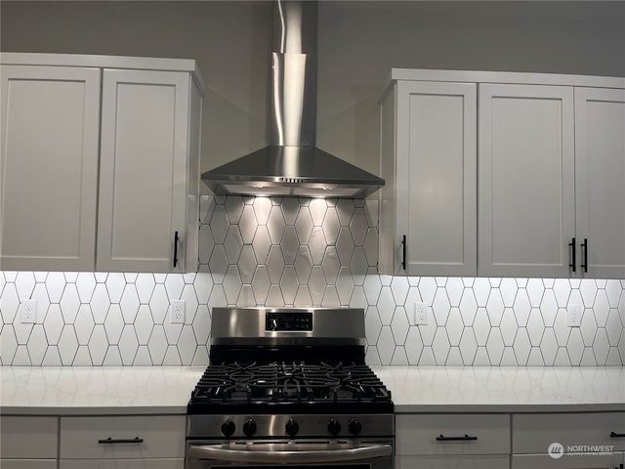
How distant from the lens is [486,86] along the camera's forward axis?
266 cm

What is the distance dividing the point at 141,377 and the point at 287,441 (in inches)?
33.0

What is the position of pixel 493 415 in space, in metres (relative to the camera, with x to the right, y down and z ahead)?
(0.71, 0.71, 2.21)

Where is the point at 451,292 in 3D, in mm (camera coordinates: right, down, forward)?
(733, 306, 2965)

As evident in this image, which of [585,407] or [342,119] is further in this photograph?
[342,119]

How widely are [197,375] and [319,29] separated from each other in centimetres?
189

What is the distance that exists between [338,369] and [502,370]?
86 cm

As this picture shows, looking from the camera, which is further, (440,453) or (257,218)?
(257,218)

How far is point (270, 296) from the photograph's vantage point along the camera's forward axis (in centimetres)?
291

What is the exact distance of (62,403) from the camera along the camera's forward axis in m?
2.12

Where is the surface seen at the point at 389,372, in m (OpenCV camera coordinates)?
(0.38, 0.68, 2.76)

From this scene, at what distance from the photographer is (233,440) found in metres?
2.10

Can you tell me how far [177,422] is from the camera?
2098 millimetres

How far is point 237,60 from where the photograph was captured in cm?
297

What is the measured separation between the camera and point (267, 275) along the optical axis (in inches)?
115

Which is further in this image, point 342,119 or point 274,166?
point 342,119

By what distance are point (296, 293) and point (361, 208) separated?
56cm

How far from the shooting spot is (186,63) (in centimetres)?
257

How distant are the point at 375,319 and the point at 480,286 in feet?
1.93

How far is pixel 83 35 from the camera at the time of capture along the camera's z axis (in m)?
2.91

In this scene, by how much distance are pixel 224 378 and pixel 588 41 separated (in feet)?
8.62
